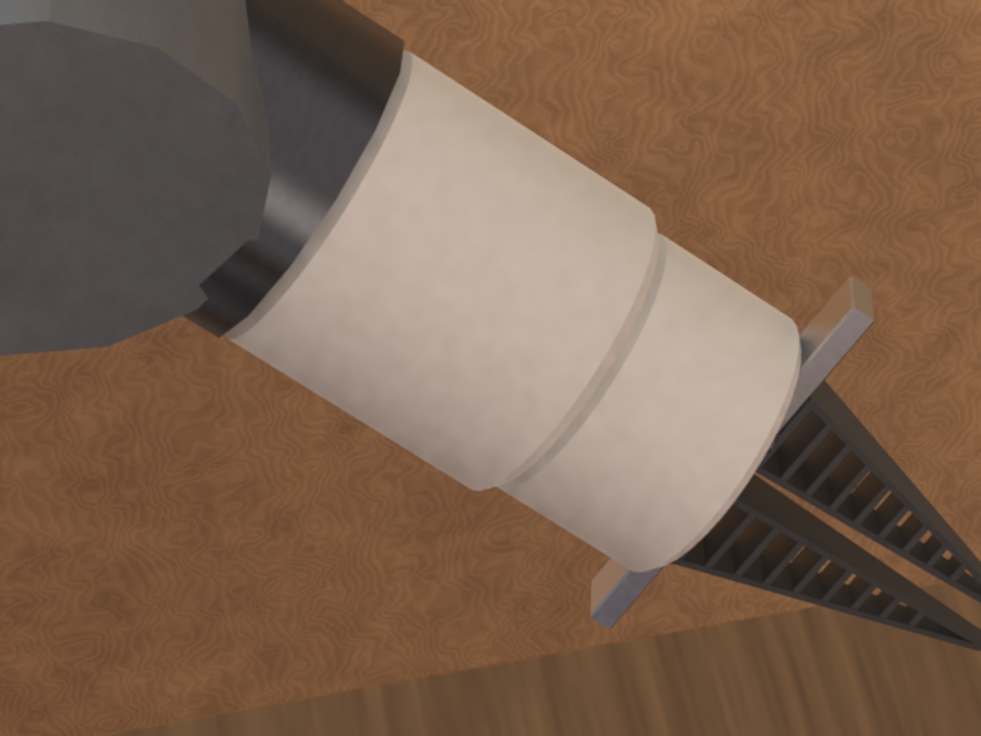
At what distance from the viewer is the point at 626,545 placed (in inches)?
30.99

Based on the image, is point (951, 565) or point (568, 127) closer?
point (951, 565)

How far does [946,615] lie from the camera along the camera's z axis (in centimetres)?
82.2

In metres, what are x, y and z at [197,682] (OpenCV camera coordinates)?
(-0.118, 0.127, 1.478)

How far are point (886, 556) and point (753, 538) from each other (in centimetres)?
70.1

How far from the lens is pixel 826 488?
811mm

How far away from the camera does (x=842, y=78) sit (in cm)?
128.0

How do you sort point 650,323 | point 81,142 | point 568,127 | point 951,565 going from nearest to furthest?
point 81,142 → point 650,323 → point 951,565 → point 568,127

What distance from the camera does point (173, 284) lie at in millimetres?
752

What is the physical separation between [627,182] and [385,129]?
1.819ft

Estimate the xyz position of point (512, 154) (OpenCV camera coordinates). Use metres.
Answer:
(0.004, -0.045, 0.765)

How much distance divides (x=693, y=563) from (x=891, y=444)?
64.8 centimetres

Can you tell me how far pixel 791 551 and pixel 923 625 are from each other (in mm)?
38

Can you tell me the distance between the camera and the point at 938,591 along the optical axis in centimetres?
95.9

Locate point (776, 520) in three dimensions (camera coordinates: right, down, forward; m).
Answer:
(0.063, 0.034, 0.806)

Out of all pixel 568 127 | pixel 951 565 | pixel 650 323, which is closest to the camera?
pixel 650 323

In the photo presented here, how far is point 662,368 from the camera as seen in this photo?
0.77 meters

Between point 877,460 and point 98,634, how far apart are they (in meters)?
0.69

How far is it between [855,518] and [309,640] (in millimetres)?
687

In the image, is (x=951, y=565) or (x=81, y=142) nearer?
(x=81, y=142)

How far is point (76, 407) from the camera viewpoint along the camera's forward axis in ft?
4.38

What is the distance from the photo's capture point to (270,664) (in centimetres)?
147.9

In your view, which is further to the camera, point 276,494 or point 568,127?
point 276,494
